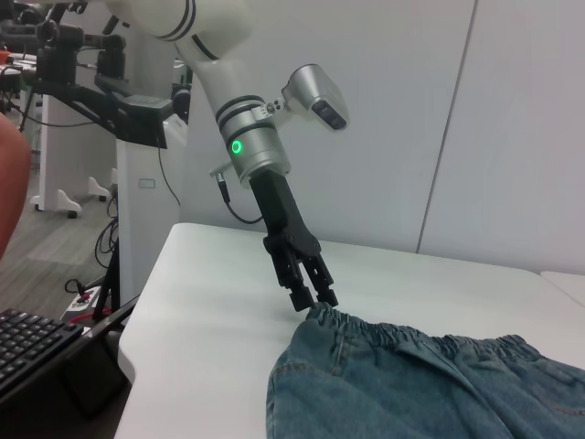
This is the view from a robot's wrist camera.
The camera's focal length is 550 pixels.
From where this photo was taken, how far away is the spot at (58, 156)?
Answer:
359.7 centimetres.
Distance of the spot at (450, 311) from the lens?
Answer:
70.1 centimetres.
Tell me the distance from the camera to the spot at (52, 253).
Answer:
288.3 centimetres.
